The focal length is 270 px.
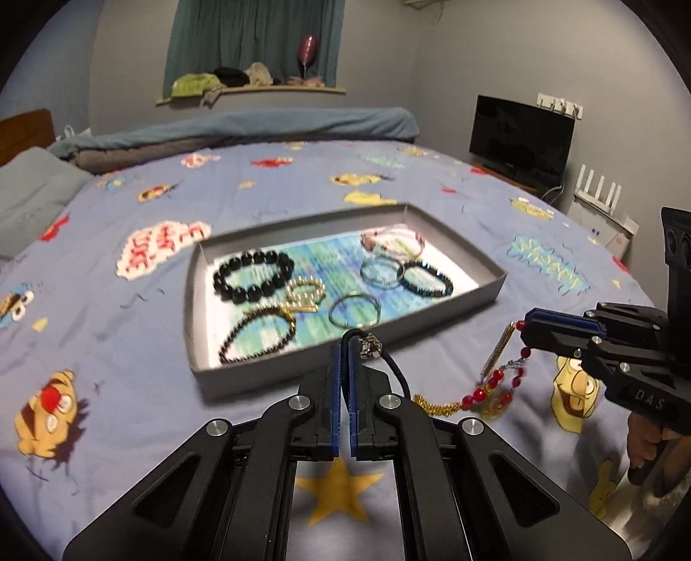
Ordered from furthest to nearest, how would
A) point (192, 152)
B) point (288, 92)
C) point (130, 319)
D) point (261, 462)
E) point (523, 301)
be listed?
point (288, 92) → point (192, 152) → point (523, 301) → point (130, 319) → point (261, 462)

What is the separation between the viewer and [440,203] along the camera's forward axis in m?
0.490

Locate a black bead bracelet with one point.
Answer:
(253, 275)

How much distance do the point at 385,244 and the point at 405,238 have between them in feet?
0.109

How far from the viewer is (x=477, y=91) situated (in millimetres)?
1376

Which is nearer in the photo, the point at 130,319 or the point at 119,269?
the point at 130,319

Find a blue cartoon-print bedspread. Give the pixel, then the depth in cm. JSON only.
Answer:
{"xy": [130, 328], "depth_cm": 19.6}

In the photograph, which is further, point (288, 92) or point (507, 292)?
point (288, 92)

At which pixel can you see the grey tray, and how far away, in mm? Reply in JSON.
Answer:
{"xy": [194, 301], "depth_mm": 217}

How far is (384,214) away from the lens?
0.364m

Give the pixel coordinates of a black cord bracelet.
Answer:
(395, 371)

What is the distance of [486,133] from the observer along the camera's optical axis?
1.346 m

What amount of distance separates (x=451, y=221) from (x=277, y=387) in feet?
1.270

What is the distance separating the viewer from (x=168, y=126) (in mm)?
787

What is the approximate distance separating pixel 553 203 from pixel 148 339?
169.9 centimetres

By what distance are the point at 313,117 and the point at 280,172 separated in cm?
63.8

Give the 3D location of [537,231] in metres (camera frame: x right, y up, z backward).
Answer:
(0.392, 0.108, -0.433)

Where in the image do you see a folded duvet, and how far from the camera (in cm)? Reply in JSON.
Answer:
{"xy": [242, 129], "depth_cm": 91.1}

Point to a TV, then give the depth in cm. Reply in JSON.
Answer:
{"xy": [523, 137], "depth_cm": 111.4}

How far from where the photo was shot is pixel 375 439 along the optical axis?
6.7 centimetres

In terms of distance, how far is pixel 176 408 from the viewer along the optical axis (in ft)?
0.487

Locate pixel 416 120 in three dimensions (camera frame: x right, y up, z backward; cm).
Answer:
(66.3, 153.1, -207.5)

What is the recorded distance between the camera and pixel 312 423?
2.93 inches
